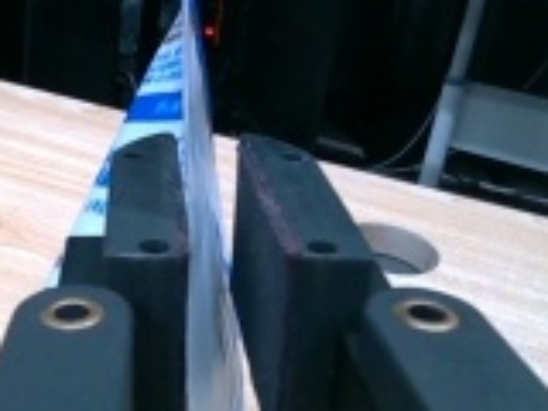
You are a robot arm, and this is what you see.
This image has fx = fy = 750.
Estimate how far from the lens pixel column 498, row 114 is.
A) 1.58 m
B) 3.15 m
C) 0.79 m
A
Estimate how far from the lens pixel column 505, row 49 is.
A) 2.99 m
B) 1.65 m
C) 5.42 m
B
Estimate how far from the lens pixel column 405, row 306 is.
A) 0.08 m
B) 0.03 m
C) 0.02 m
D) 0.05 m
A
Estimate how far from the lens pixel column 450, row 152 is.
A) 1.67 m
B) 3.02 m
A
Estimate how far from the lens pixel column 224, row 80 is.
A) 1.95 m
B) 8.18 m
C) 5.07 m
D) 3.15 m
A
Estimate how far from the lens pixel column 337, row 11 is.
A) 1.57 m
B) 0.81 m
A
